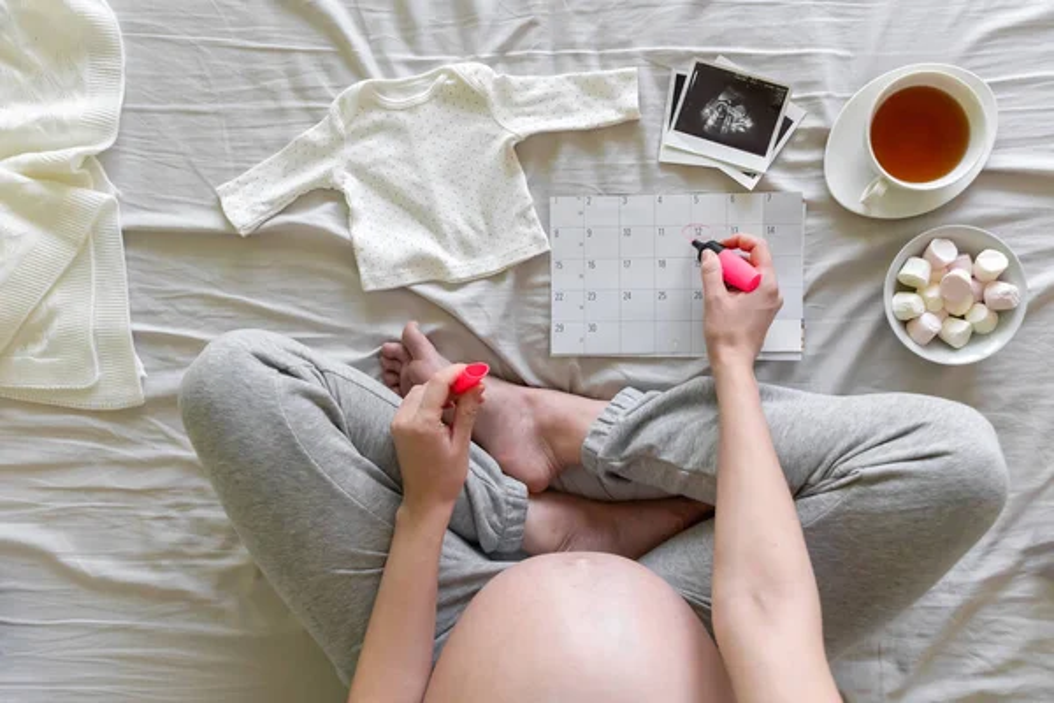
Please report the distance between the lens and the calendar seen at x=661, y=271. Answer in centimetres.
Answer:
121.5 cm
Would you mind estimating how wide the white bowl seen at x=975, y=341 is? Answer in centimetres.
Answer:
14.3 cm
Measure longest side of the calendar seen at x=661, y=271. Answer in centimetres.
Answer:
26.8 cm
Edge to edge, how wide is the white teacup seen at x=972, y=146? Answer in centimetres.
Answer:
11.7 cm
